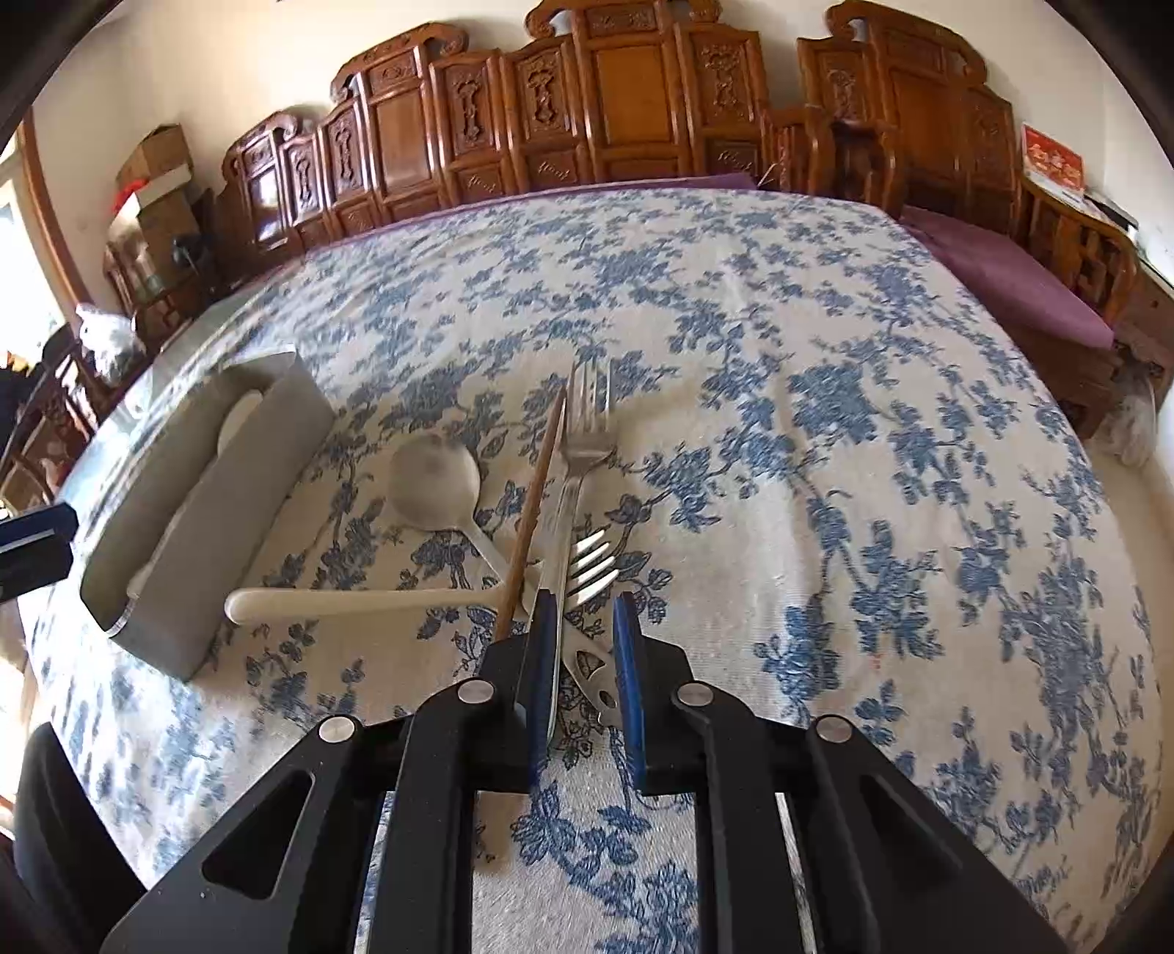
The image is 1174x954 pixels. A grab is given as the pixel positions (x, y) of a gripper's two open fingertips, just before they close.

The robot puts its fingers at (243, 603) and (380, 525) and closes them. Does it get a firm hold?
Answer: No

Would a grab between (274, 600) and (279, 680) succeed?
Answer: Yes

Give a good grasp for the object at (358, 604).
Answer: [[330, 579], [340, 645]]

